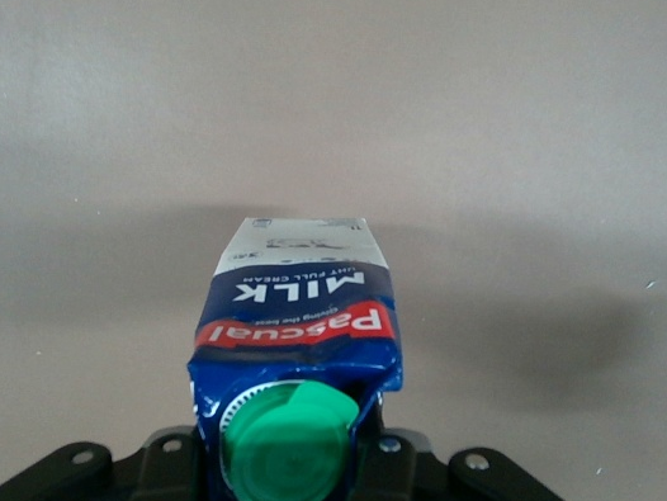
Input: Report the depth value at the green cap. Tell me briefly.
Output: About 11.6 centimetres.
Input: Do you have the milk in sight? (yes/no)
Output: yes
